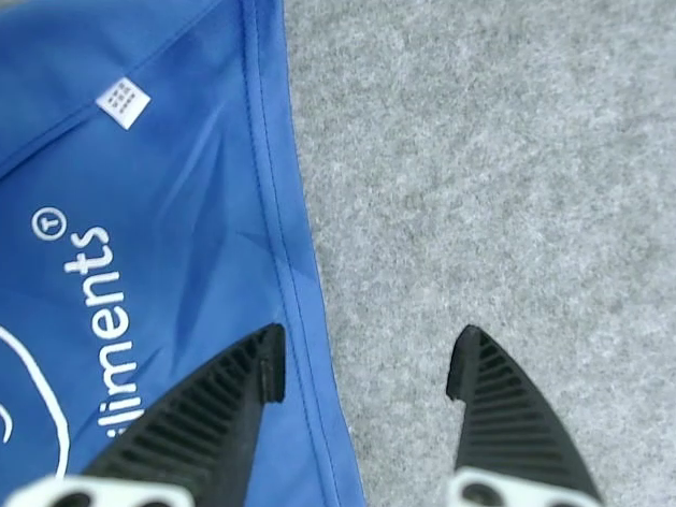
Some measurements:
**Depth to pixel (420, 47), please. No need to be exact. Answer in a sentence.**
The z-distance from the camera to pixel (420, 47) is 19 cm.

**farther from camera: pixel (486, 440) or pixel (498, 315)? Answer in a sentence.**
Of pixel (486, 440) and pixel (498, 315), the one sitting further away is pixel (498, 315).

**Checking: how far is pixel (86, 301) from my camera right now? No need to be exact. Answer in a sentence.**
The scene depth at pixel (86, 301) is 20 cm.

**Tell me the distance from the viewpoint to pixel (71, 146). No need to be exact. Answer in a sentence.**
The z-distance from the camera to pixel (71, 146) is 19 cm.

